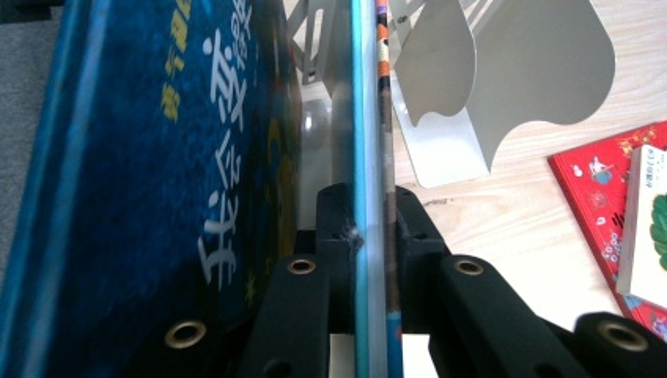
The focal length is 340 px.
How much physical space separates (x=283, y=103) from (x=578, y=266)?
35.5 centimetres

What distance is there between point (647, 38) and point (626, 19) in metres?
0.037

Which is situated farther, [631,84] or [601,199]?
[631,84]

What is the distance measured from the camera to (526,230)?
36.9 cm

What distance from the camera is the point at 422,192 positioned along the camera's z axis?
0.366m

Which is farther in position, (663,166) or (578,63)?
(663,166)

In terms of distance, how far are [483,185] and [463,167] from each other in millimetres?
29

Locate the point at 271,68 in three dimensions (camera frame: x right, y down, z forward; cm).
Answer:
(-3.5, -6.9, 19.6)

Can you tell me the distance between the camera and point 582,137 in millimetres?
410

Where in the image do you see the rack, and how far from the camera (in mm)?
[504, 71], 327 mm

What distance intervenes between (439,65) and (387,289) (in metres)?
0.261

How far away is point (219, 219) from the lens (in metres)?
0.113

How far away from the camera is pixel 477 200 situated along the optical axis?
1.217 feet

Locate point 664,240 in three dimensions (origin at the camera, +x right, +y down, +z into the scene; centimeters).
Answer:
(35.3, 5.5, 35.9)

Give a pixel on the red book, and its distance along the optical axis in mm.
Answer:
(601, 205), 377 mm

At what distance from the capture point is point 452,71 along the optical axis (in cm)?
27.2

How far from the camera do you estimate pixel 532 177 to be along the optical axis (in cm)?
38.7

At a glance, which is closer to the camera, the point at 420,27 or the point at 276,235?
the point at 276,235

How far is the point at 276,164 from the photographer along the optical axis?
8.20 inches

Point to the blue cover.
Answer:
(172,158)
